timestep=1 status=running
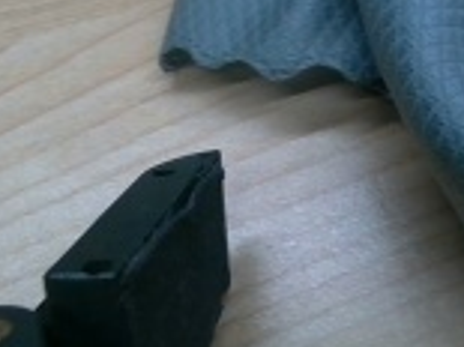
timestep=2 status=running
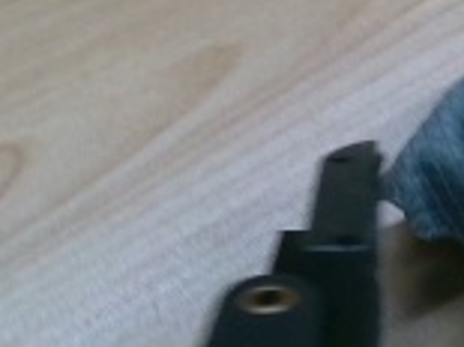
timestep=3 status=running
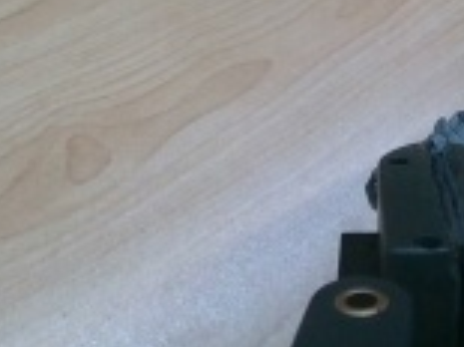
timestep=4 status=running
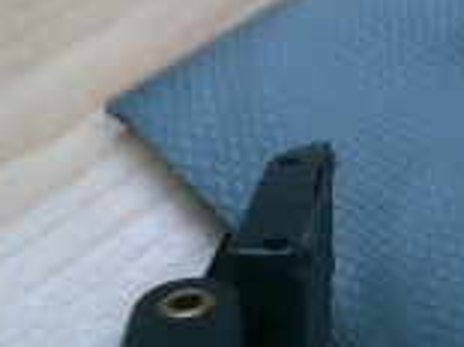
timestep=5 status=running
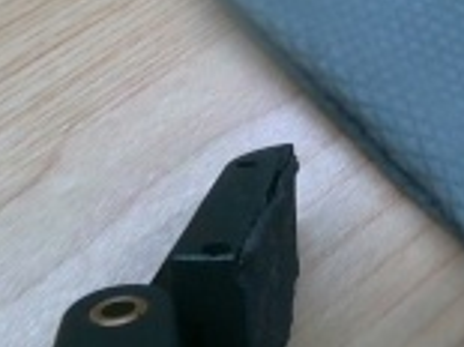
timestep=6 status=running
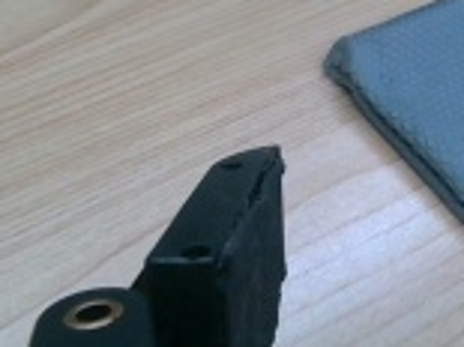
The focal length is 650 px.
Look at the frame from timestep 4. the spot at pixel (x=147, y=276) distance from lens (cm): 14
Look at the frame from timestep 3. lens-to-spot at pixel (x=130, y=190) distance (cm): 18
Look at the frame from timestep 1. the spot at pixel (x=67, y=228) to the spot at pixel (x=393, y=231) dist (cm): 6
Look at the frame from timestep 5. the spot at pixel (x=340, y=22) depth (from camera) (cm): 12
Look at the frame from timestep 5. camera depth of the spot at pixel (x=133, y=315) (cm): 7
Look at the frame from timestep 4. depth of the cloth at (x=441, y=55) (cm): 15
